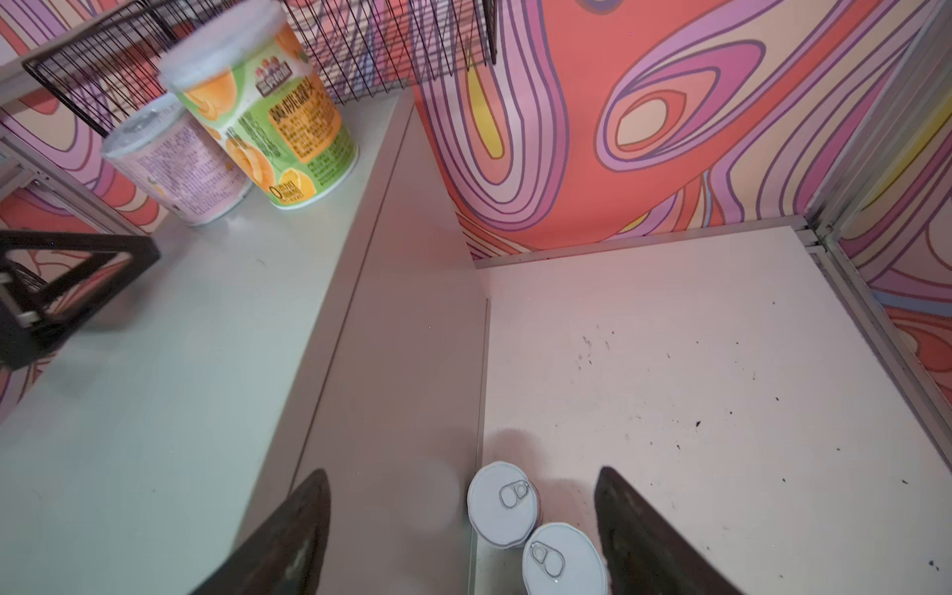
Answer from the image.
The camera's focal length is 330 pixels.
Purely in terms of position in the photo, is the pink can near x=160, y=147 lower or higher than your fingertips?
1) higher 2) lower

1

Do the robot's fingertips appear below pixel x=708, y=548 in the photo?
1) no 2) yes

1

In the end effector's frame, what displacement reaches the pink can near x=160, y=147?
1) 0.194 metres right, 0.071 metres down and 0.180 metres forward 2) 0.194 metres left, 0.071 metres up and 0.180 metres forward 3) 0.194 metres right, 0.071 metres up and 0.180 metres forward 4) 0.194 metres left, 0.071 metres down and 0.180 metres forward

2

